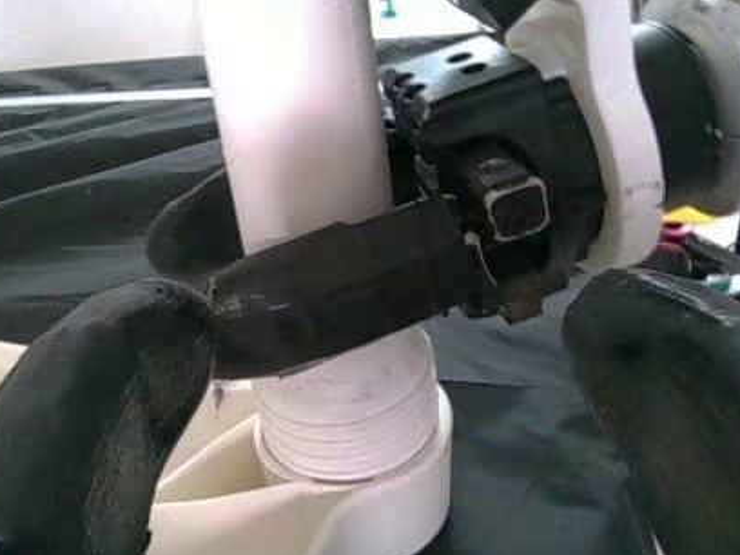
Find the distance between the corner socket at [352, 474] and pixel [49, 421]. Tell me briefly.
approx 5.8 inches

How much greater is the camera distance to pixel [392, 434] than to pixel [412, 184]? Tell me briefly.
Close to 1.0 inches.

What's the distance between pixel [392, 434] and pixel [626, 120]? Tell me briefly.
About 4.0 inches, straight-line.

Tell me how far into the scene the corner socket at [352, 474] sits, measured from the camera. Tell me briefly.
Roughly 7.9 inches from the viewpoint.

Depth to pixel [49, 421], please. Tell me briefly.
Maybe 2.4 inches.

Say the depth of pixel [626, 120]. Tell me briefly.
I'd estimate 5.9 inches.

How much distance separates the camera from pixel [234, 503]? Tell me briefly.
It's roughly 7.9 inches from the lens.

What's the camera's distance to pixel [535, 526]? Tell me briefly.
About 9.0 inches.

